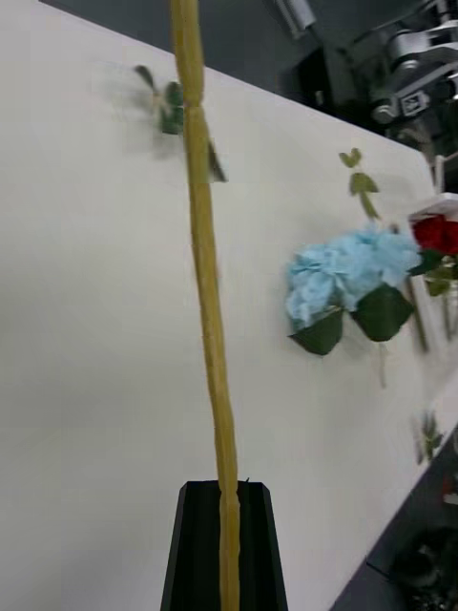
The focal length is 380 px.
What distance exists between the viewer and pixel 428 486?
2.379 metres

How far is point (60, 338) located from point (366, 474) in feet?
1.689

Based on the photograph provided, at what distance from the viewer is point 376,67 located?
2.032 metres

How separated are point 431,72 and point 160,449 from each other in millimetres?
2441

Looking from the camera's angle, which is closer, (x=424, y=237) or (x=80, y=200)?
(x=80, y=200)

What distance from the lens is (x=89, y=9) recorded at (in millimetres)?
1272

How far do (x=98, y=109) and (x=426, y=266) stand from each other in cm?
46.7

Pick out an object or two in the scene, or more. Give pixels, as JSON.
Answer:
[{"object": "flower stem", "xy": [205, 286]}]

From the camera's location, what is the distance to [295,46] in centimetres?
225.5

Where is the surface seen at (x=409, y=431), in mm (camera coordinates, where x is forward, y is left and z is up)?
(718, -353, -244)

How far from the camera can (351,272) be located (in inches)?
20.02

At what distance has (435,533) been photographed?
2.199 meters

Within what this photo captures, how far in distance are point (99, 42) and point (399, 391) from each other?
72.0cm

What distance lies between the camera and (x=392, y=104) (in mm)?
2166

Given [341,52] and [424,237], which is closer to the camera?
[424,237]

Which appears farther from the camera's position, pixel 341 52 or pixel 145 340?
pixel 341 52

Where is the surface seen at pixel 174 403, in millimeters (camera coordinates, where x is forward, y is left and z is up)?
(371, 52, -97)

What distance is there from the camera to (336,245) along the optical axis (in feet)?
1.799
